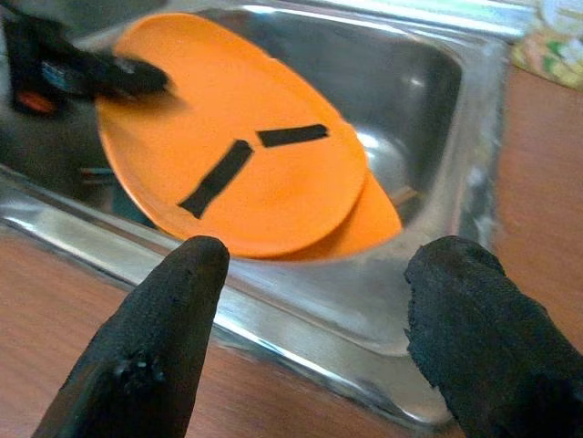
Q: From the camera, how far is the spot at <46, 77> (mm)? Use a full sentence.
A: The z-distance from the camera to the spot at <46, 77> is 226 millimeters.
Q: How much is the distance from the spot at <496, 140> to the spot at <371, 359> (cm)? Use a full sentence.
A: A string stretched from the spot at <496, 140> to the spot at <371, 359> would measure 20.0 centimeters.
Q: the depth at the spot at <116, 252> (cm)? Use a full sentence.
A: Seen from the camera, the spot at <116, 252> lies at a depth of 17.2 centimeters.
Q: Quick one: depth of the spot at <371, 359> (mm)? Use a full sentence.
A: Looking through the camera, the spot at <371, 359> is about 134 millimeters away.
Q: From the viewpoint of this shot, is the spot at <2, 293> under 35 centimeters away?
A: yes
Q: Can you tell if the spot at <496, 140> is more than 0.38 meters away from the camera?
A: no
